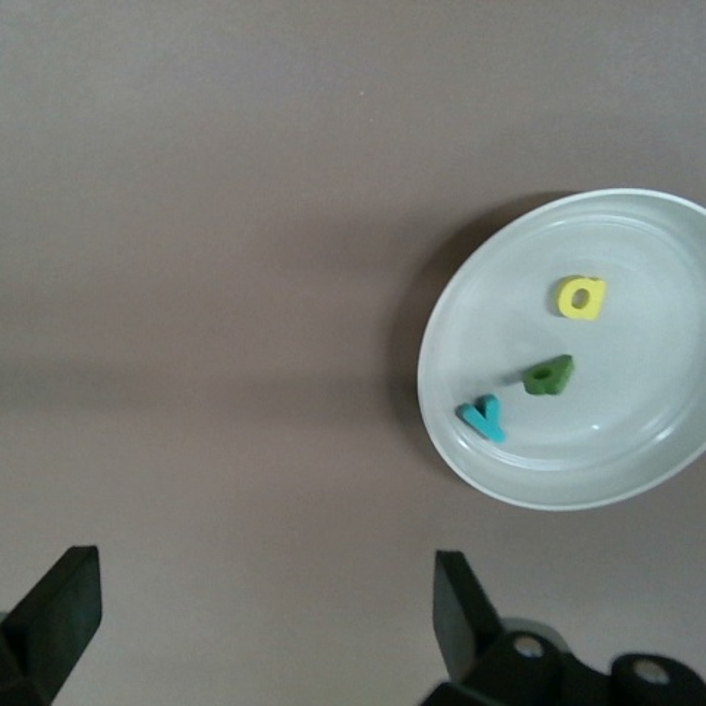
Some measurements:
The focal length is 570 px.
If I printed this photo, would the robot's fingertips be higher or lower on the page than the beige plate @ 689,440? lower
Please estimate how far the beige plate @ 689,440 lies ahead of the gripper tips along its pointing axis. 0.184 m
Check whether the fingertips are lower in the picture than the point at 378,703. no
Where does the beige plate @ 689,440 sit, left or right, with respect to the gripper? right
